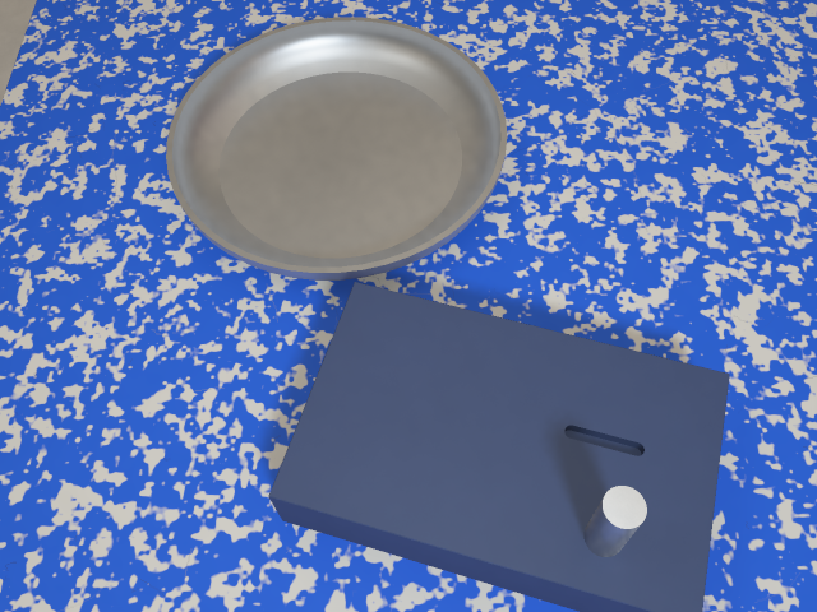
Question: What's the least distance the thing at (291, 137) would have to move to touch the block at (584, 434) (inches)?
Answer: 0.7

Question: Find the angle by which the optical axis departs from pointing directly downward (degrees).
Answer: 31

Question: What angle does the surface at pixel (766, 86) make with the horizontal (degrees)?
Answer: 0

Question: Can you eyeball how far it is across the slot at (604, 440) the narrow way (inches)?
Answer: 0.3

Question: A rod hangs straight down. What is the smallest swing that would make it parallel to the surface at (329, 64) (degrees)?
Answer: 65

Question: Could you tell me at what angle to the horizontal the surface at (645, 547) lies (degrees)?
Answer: 0

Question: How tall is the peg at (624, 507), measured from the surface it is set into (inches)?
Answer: 2.0

